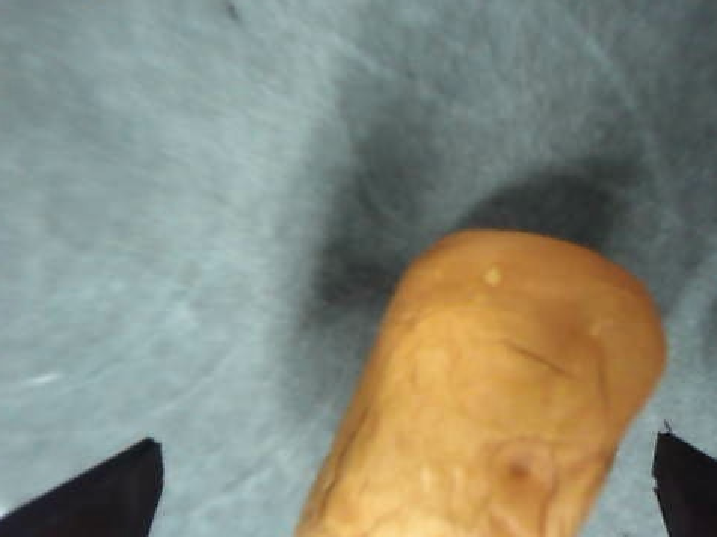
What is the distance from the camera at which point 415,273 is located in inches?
4.70

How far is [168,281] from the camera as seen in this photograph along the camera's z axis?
6.49 inches

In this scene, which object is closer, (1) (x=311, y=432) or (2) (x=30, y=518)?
(2) (x=30, y=518)

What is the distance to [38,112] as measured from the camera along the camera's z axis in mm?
162

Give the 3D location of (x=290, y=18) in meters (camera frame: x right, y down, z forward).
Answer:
(-0.014, -0.052, 0.147)

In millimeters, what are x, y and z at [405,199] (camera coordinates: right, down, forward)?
(10, -15, 150)

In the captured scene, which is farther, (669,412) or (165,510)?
(165,510)

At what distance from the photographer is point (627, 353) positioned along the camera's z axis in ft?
0.343

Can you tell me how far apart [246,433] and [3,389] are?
64 mm

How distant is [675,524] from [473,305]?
5.0cm

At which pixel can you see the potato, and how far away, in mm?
(485,448), 106 mm

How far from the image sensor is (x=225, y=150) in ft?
0.510

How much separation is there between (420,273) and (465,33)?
55mm

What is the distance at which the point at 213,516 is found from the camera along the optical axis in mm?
177

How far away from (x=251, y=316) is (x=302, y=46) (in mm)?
62

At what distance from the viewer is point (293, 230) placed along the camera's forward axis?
156 millimetres

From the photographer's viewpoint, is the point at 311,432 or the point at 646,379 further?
the point at 311,432

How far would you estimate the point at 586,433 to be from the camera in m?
0.103
